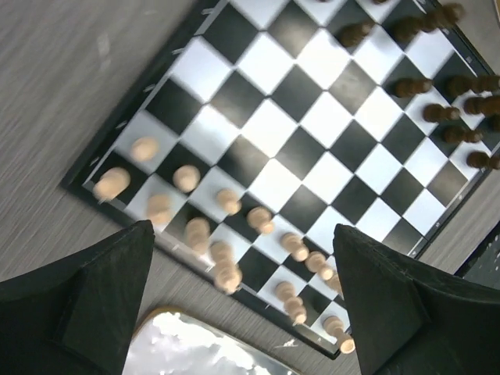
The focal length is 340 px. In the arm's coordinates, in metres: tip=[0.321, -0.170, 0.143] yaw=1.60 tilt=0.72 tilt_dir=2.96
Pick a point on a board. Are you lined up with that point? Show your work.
Board: at (266, 105)
Where the gripper would land if it went straight down: (217, 187)
Error right in the picture ≈ 0.036 m
Error up in the picture ≈ 0.061 m
Picture right, in the arm's axes = (cos(yaw), sin(yaw)) = (cos(1.60), sin(1.60)) = (-0.029, 1.000)
Picture up, in the arm's axes = (-sin(yaw), cos(yaw)) = (-1.000, -0.029)
Move = error right × picture right + error up × picture up = 0.036 × (-0.029, 1.000) + 0.061 × (-1.000, -0.029) = (-0.062, 0.034) m
Goal = tip + move = (0.321, -0.170) + (-0.062, 0.034) = (0.259, -0.136) m
Distance to move = √((-0.062)² + 0.034²) = 0.071 m
Lined up (within 0.02 m)? 0.071 ≥ 0.02, so no
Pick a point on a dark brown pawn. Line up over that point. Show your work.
Dark brown pawn: at (479, 160)
Where the gripper would land if it went straight down: (217, 187)
Error right in the picture ≈ 0.225 m
Error up in the picture ≈ 0.018 m
Picture right, in the arm's axes = (cos(yaw), sin(yaw)) = (cos(1.60), sin(1.60)) = (-0.029, 1.000)
Picture up, in the arm's axes = (-sin(yaw), cos(yaw)) = (-1.000, -0.029)
Move = error right × picture right + error up × picture up = 0.225 × (-0.029, 1.000) + 0.018 × (-1.000, -0.029) = (-0.025, 0.224) m
Goal = tip + move = (0.321, -0.170) + (-0.025, 0.224) = (0.296, 0.054) m
Distance to move = √((-0.025)² + 0.224²) = 0.225 m
Lined up before the move (within 0.02 m)? 0.225 ≥ 0.02, so no
